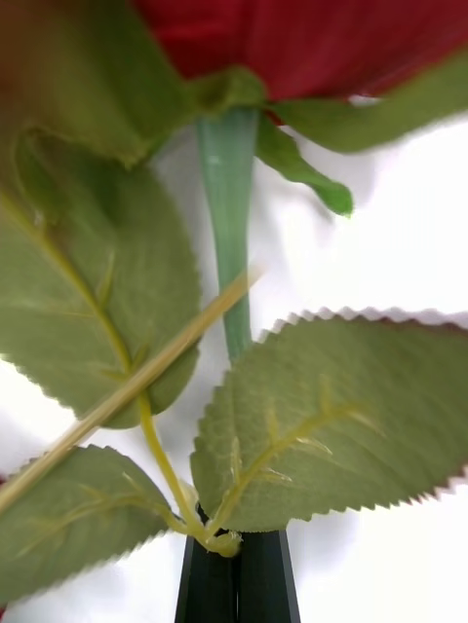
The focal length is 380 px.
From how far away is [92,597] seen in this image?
146 millimetres

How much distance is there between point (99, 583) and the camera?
143 millimetres
